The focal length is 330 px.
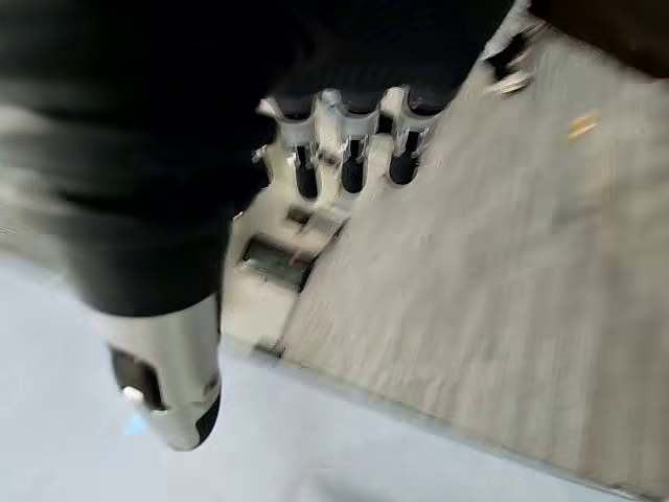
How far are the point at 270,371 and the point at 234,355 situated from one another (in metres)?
0.064

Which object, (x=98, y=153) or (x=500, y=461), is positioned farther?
(x=500, y=461)

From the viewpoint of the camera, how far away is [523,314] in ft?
2.899

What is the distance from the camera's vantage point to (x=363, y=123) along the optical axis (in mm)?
142

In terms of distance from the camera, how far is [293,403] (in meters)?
0.521

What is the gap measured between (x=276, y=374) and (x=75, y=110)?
0.532 meters

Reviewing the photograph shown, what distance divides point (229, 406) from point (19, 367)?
31.2cm

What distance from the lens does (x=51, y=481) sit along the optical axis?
452 mm

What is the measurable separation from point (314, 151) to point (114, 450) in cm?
53.2

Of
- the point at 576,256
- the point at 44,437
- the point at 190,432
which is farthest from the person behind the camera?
the point at 576,256

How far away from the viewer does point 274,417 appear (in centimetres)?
51.2

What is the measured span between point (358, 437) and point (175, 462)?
0.898ft

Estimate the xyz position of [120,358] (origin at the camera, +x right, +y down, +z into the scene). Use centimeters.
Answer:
(-3.8, 1.8, 6.3)

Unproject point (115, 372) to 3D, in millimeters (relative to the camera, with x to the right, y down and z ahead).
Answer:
(-42, 22, 68)

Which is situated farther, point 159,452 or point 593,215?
point 593,215

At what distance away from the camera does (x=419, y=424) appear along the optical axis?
21.36 inches

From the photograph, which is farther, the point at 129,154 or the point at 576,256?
the point at 576,256

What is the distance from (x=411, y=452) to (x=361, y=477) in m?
0.090

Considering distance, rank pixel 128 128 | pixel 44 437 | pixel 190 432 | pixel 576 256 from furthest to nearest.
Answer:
pixel 576 256
pixel 44 437
pixel 190 432
pixel 128 128

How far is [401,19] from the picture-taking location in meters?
0.062

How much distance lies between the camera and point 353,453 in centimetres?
51.0

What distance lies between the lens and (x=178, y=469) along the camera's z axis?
476mm

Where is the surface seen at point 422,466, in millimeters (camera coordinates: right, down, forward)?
(165, 316, 517)
